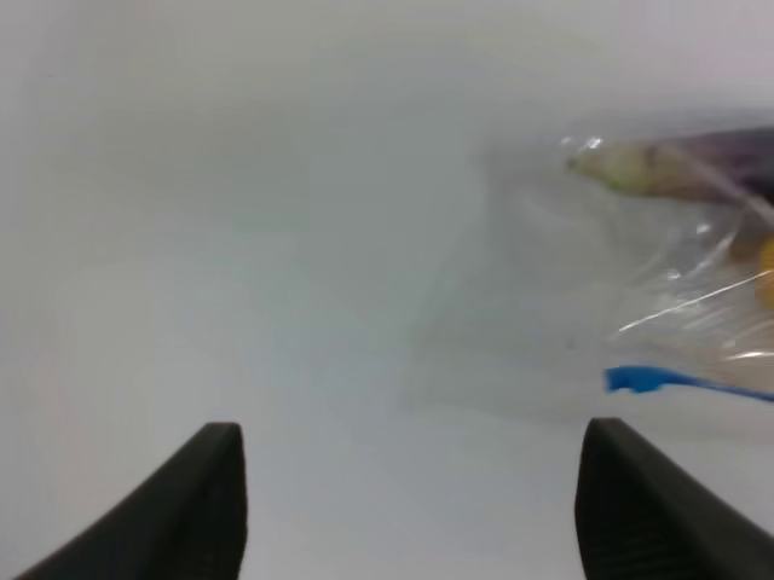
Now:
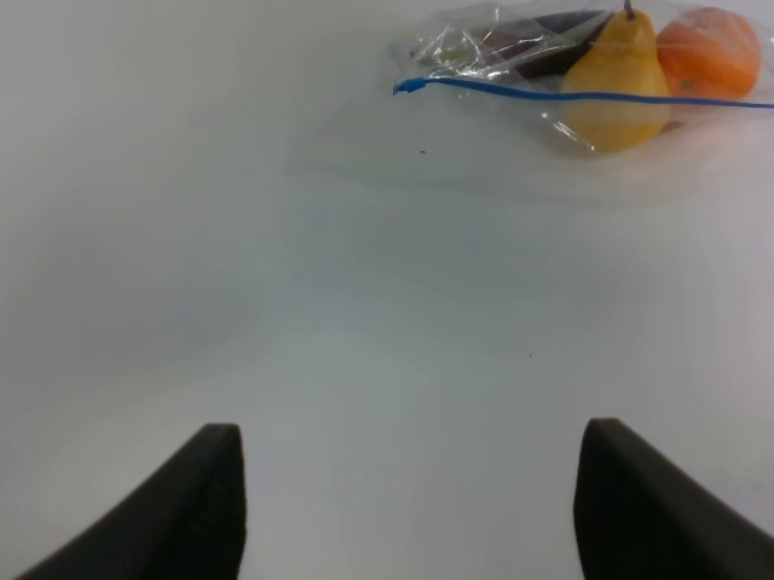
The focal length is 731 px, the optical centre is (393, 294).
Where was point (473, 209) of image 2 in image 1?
[711, 479]
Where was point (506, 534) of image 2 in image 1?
out of view
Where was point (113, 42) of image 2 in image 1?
[197, 165]
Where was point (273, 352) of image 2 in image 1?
out of view
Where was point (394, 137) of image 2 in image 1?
[589, 336]
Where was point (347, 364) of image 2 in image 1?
out of view
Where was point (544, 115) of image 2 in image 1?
out of view
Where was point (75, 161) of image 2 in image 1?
[158, 391]
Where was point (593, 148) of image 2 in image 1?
out of view
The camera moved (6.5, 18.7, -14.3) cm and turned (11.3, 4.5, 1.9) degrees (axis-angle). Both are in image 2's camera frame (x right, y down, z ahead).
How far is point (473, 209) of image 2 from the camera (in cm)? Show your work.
Match in image 1: (711, 479)
Lens distortion: small
With the camera's turn undone = (711, 479) rotated by (-11.3, -4.5, -1.9) degrees = (673, 623)
Disparity in y = 623 - 209 = 414 px
Pixels from centre = 623 - 294 = 329 px
Depth = (focal length × move down - pixels from centre × move ahead) / disparity = (731 × 18.7 - 329 × (-14.3)) / 414 = (13669.7 - (-4704.7)) / 414 = 18374.4 / 414 = 44.4 cm
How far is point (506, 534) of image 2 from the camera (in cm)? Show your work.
Match in image 1: out of view, so can't triangulate
Estimated depth ≈ 32.4 cm
